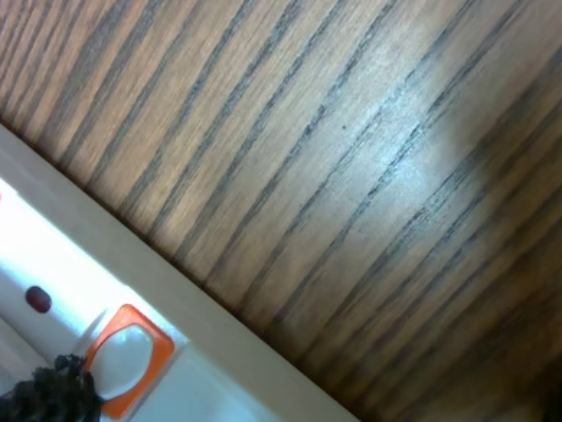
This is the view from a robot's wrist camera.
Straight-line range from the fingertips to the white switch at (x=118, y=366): 0.047 metres.
